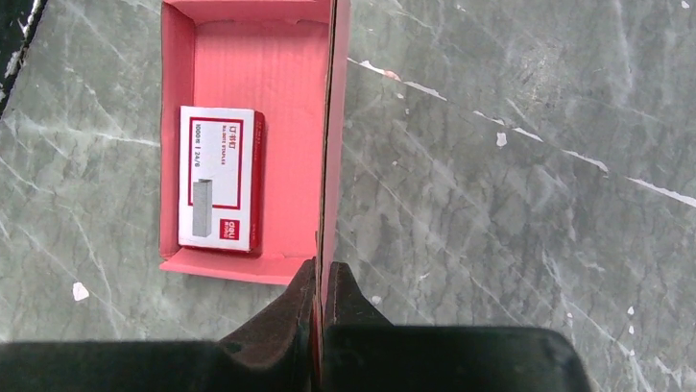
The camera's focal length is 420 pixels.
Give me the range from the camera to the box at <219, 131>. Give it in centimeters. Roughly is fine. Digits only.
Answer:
20
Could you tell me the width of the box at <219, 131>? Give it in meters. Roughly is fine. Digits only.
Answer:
0.04
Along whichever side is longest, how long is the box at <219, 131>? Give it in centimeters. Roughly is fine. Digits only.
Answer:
7
